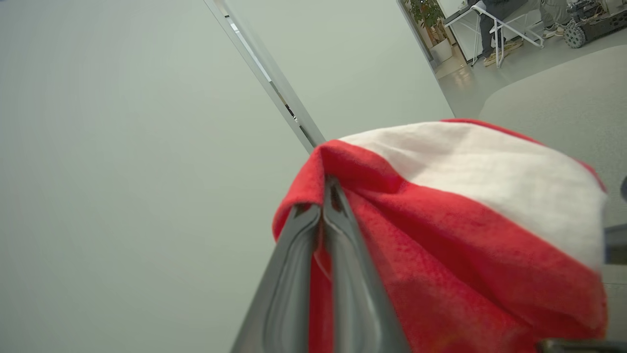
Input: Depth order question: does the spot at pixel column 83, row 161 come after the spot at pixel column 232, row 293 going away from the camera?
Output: No.
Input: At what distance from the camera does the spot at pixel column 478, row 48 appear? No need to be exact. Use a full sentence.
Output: The range from the camera to the spot at pixel column 478, row 48 is 107 inches.
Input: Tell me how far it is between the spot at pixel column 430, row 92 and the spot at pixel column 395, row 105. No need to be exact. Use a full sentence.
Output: The spot at pixel column 430, row 92 and the spot at pixel column 395, row 105 are 13 inches apart.
